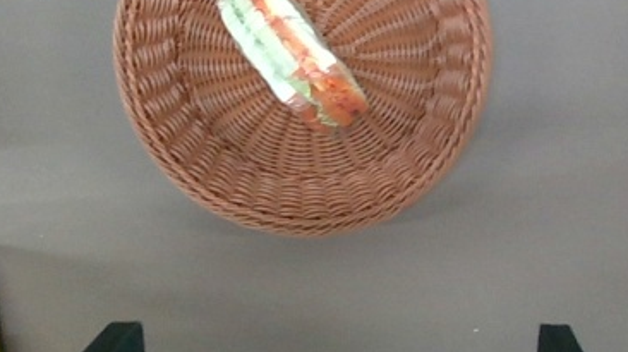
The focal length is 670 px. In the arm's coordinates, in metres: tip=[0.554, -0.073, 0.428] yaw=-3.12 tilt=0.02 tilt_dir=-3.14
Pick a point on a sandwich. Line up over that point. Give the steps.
Sandwich: at (292, 47)
Where the gripper would land: (371, 102)
Offset right in the picture ≈ -0.054 m
Offset up in the picture ≈ 0.052 m
Picture right, in the arm's axes = (cos(yaw), sin(yaw)) = (cos(-3.12), sin(-3.12)) = (-1.000, -0.022)
Picture up, in the arm's axes = (-sin(yaw), cos(yaw)) = (0.022, -1.000)
Move = offset right × picture right + offset up × picture up = -0.054 × (-1.000, -0.022) + 0.052 × (0.022, -1.000) = (0.055, -0.051) m
New position = tip + move = (0.554, -0.073) + (0.055, -0.051) = (0.609, -0.124) m
Length of the move = √(0.055² + (-0.051)²) = 0.075 m
Lined up to begin with (within 0.02 m)? 0.075 ≥ 0.02, so no
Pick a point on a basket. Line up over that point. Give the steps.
Basket: at (186, 146)
Where the gripper would land: (371, 102)
Offset right in the picture ≈ -0.153 m
Offset up in the picture ≈ -0.033 m
Picture right, in the arm's axes = (cos(yaw), sin(yaw)) = (cos(-3.12), sin(-3.12)) = (-1.000, -0.022)
Picture up, in the arm's axes = (-sin(yaw), cos(yaw)) = (0.022, -1.000)
Move = offset right × picture right + offset up × picture up = -0.153 × (-1.000, -0.022) + (-0.033) × (0.022, -1.000) = (0.152, 0.036) m
New position = tip + move = (0.554, -0.073) + (0.152, 0.036) = (0.706, -0.037) m
Length of the move = √(0.152² + 0.036²) = 0.156 m
Lined up to begin with (within 0.02 m)? 0.156 ≥ 0.02, so no
